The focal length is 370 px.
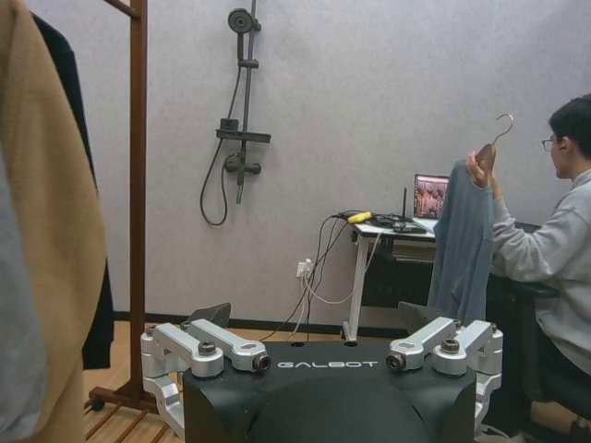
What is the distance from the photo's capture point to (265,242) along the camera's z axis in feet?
6.746

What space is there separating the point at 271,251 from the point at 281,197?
0.309 metres

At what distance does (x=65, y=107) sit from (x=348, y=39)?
66.55 inches

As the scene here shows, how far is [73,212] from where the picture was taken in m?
0.513

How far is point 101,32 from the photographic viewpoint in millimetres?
1824

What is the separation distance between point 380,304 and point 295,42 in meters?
1.436

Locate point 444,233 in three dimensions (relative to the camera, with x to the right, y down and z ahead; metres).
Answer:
(0.487, 0.023, 1.204)

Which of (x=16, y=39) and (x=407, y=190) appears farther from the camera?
(x=407, y=190)

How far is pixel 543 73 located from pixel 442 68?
557mm

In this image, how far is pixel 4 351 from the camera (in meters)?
0.424

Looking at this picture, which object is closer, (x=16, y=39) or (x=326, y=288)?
(x=16, y=39)

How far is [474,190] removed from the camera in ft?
3.418

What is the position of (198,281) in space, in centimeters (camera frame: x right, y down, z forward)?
(-56.8, 31.5, 208.1)

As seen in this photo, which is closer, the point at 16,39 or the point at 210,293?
the point at 16,39

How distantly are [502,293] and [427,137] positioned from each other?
41.86 inches

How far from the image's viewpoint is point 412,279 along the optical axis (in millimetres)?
1913

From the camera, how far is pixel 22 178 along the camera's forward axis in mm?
470

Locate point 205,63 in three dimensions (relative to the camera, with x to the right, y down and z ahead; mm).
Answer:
(-474, -844, 1866)

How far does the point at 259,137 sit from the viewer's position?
183.9 cm

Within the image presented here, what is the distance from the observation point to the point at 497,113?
1.981 m

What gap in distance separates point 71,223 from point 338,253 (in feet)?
5.470
